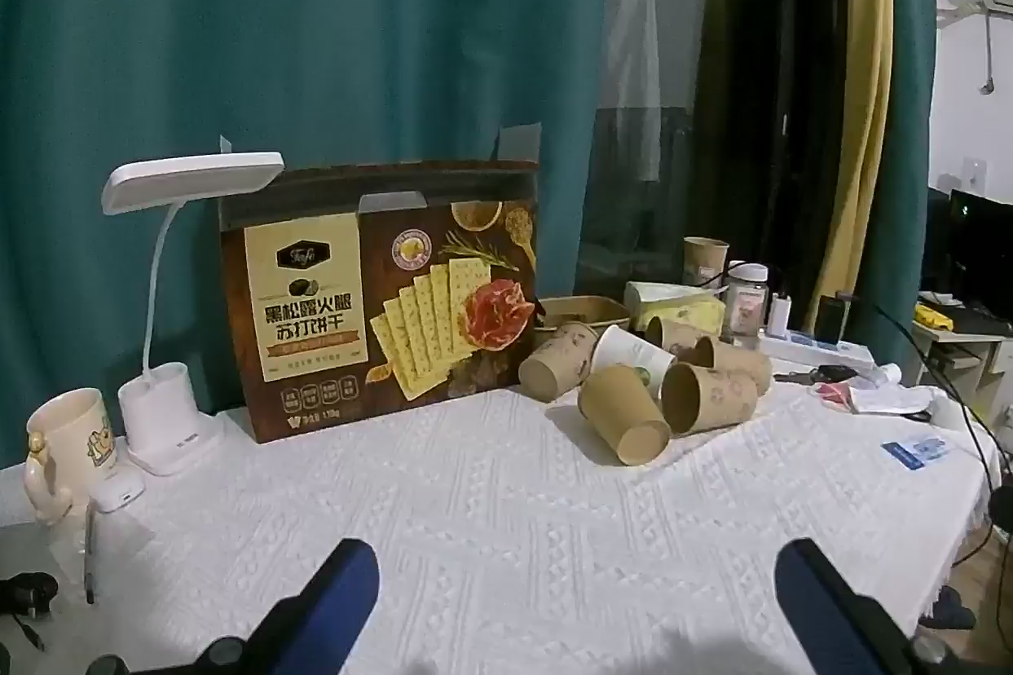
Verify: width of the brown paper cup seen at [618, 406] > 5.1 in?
no
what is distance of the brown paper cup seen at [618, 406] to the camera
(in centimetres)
It's about 45.0 cm away.
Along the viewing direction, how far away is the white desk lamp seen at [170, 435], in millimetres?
Estimated at 382 mm.
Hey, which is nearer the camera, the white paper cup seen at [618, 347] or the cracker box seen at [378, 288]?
It looks like the cracker box is nearer.
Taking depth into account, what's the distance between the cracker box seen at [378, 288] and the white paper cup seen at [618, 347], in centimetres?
26.6 cm or so.
